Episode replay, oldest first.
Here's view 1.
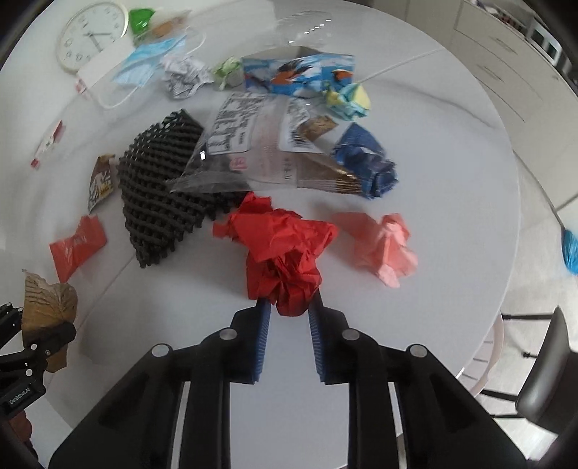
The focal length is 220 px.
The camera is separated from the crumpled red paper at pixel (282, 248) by 9.4 centimetres.
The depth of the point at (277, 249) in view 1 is 9.3 centimetres.
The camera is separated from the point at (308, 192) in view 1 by 15.2 centimetres.
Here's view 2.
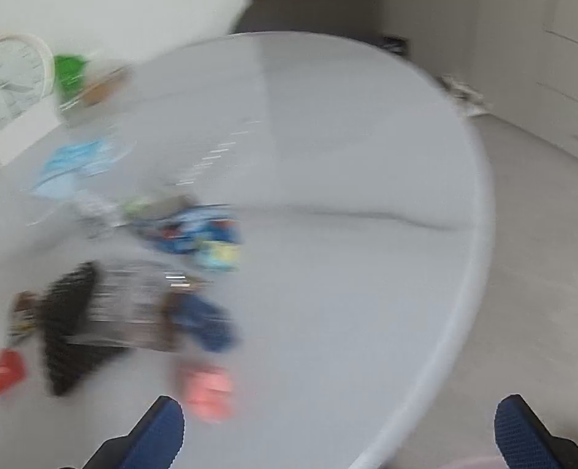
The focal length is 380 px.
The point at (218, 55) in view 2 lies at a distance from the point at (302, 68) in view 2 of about 28.3 centimetres.
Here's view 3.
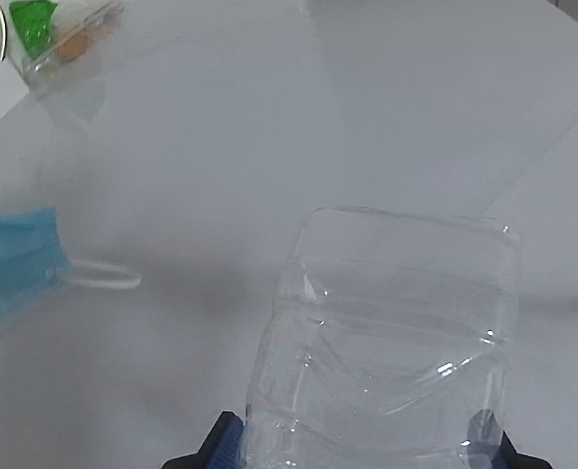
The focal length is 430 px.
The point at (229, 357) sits 23.8 centimetres from the camera.
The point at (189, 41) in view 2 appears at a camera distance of 98.8 centimetres.
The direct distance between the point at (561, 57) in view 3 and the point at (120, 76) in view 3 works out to 51.2 centimetres.
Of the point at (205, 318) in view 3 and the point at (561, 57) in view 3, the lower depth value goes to the point at (205, 318) in view 3.
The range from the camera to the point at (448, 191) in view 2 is 37.8 centimetres.
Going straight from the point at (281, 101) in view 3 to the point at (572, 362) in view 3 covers 30.5 centimetres.
